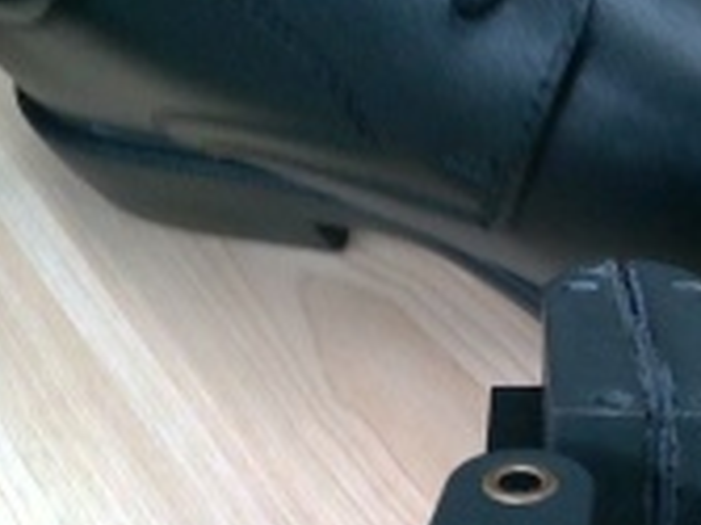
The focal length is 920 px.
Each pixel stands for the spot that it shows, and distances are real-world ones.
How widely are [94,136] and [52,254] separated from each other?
4.4cm

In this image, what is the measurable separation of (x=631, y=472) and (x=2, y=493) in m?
0.181

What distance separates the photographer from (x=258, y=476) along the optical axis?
19.5 centimetres

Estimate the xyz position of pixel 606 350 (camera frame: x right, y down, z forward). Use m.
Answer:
(0.024, 0.008, 0.085)

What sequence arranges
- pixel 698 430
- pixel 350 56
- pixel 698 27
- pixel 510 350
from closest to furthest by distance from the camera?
pixel 698 430 → pixel 698 27 → pixel 350 56 → pixel 510 350

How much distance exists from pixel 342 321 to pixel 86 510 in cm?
6.8

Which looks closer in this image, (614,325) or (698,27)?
(614,325)

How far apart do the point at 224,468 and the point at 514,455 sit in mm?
133

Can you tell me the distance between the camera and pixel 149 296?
234 mm

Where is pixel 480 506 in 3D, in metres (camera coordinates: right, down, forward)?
(0.010, 0.018, 0.068)

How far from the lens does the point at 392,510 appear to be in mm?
177

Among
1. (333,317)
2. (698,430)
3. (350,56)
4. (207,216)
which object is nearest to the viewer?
(698,430)

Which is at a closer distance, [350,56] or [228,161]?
[350,56]

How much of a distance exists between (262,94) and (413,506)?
0.266 feet

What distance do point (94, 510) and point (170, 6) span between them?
0.108 m

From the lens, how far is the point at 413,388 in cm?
18.8

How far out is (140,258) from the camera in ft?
0.791

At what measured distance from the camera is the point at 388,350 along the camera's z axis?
19.5cm

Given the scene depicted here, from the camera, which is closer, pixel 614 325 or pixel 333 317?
pixel 614 325

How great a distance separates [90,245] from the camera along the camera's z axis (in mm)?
251

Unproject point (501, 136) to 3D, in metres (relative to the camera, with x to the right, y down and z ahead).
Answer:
(0.025, -0.020, 0.147)

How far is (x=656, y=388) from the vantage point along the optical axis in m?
0.077

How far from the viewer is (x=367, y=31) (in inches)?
6.14
